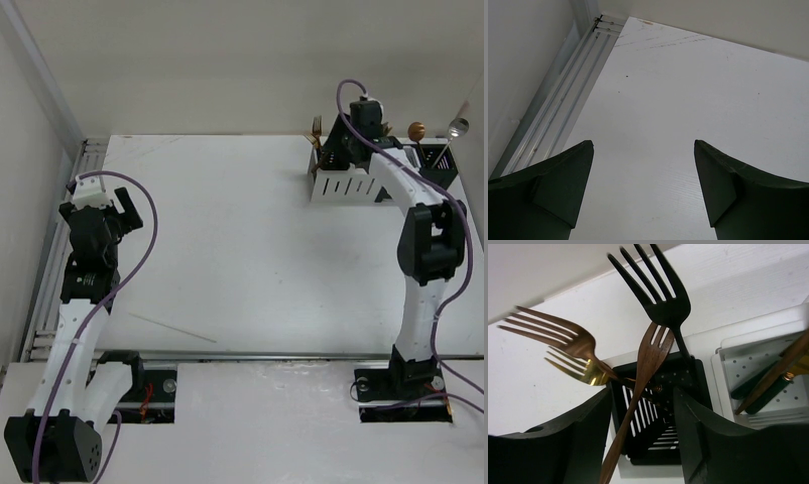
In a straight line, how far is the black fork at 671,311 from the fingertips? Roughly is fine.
63 mm

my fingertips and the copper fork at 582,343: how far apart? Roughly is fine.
57 mm

